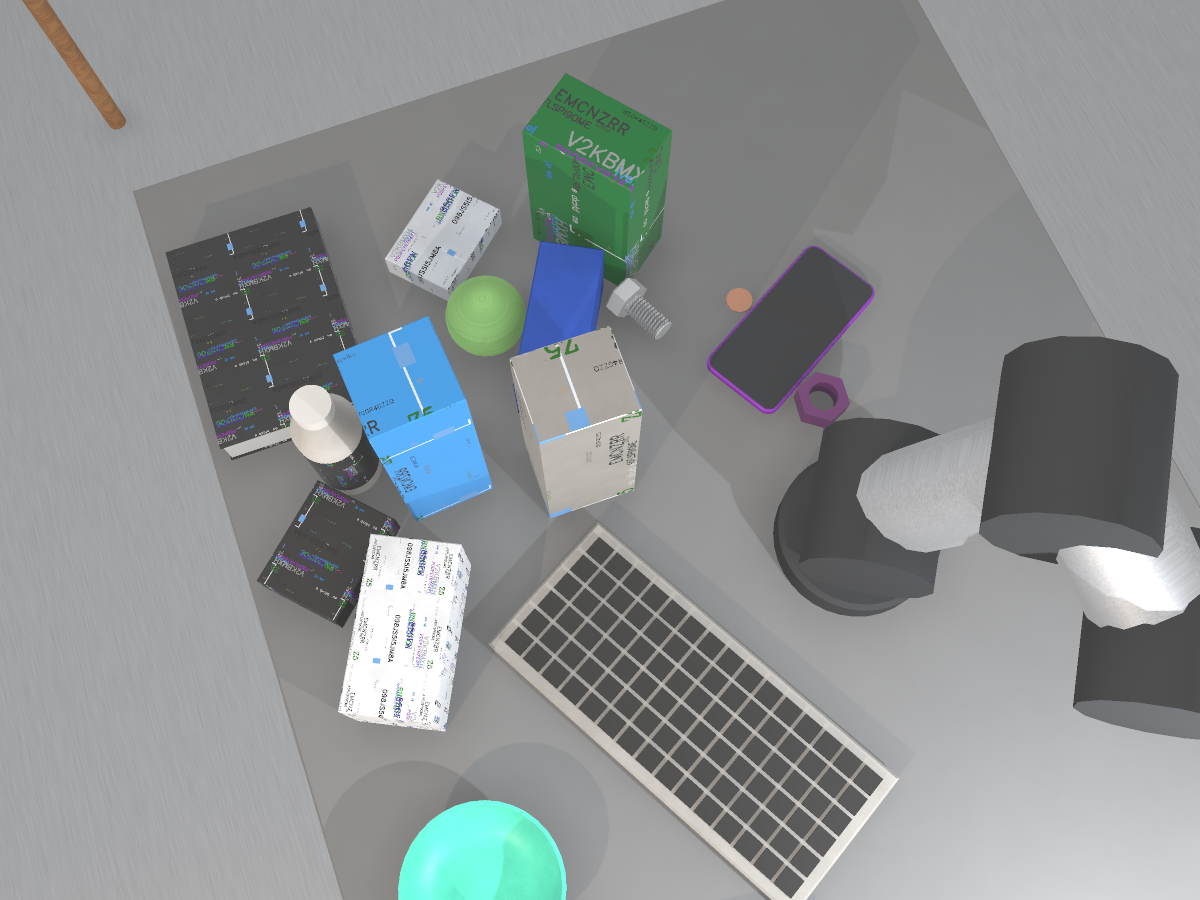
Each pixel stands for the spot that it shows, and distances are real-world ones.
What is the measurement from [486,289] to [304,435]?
0.643 ft

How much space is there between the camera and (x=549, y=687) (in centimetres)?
90.3

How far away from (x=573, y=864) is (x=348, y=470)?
34.2cm

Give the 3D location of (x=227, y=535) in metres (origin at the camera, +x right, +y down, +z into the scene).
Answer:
(-0.534, 0.123, 1.690)

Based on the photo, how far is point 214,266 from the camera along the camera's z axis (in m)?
0.993

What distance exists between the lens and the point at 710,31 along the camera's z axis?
110.3cm

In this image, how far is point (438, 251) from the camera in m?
1.003

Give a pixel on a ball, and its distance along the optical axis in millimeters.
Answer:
(485, 315), 944 millimeters

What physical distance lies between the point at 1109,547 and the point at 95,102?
168.6cm

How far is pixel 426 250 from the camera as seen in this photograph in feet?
3.291

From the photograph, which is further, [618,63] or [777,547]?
[618,63]

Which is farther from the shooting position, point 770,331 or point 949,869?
point 770,331

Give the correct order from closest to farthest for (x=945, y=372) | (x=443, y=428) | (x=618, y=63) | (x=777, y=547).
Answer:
1. (x=443, y=428)
2. (x=777, y=547)
3. (x=945, y=372)
4. (x=618, y=63)

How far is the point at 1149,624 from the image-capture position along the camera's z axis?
2.203 feet

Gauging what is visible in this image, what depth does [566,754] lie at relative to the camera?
35.49 inches

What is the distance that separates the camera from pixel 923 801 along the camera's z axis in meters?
0.891

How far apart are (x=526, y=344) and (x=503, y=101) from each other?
28.2 centimetres

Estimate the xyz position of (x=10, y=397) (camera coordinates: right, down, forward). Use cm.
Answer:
(-87.7, -7.8, 175.4)
